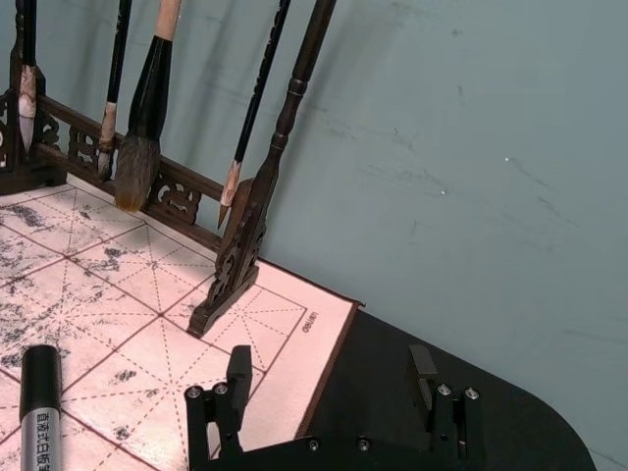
farther item, the marker cap near (x=39, y=402) vs the spot at pixel (x=338, y=247): the spot at pixel (x=338, y=247)
measured distance the marker cap near (x=39, y=402) to the spot at pixel (x=385, y=88): 346 millimetres
the spot at pixel (x=333, y=302) or the spot at pixel (x=509, y=86) farther away: the spot at pixel (x=333, y=302)
camera depth of the spot at pixel (x=594, y=84): 312 millimetres
